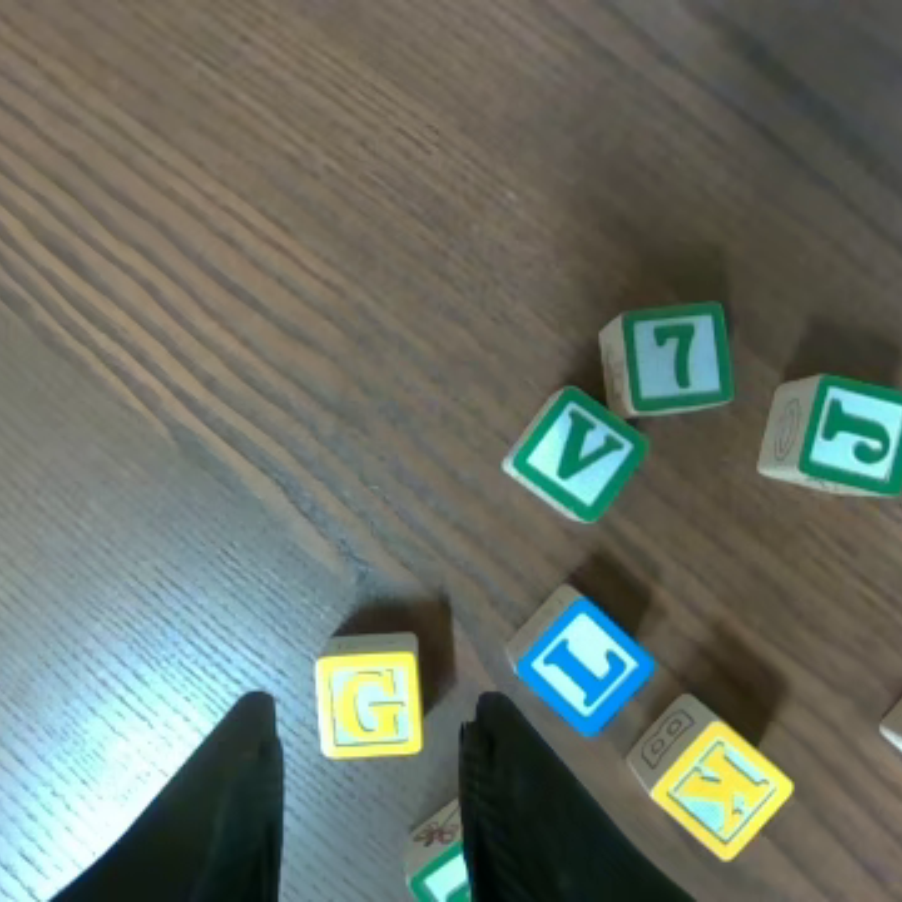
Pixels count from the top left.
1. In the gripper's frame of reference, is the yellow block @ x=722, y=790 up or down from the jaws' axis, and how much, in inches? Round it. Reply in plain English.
The yellow block @ x=722, y=790 is 5 inches down.
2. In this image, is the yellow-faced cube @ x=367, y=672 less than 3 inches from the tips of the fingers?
No
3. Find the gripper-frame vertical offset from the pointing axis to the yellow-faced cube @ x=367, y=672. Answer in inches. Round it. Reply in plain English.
Go 4 inches down.
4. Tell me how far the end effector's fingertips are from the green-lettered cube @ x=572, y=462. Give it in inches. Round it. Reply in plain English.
The green-lettered cube @ x=572, y=462 is 6 inches away.
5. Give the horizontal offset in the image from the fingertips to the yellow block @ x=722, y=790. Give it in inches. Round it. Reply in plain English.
Just about 4 inches to the right.
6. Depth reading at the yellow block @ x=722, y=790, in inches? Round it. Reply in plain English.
About 9 inches from the camera.
